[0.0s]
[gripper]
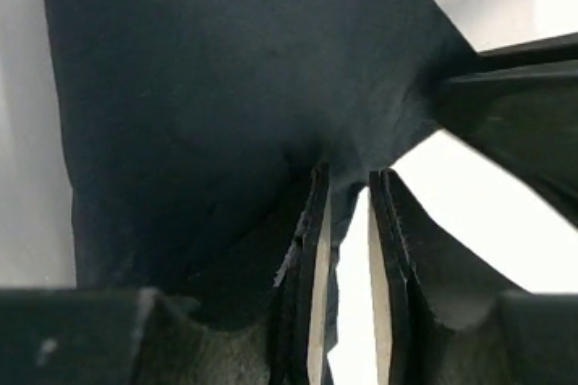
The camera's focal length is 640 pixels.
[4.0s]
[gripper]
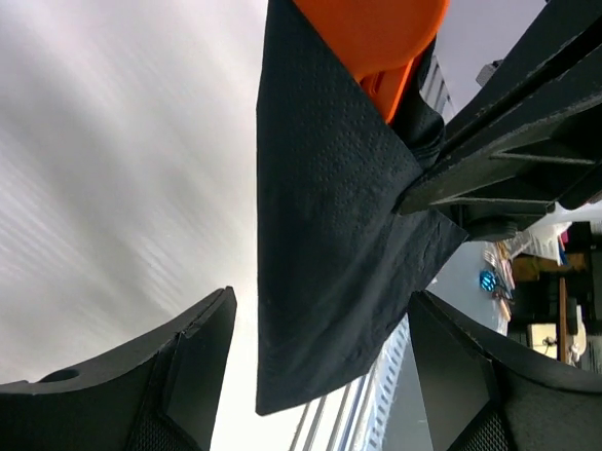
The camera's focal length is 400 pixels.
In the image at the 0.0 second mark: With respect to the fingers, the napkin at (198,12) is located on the left.
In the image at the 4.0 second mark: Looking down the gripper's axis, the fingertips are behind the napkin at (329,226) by 1 cm.
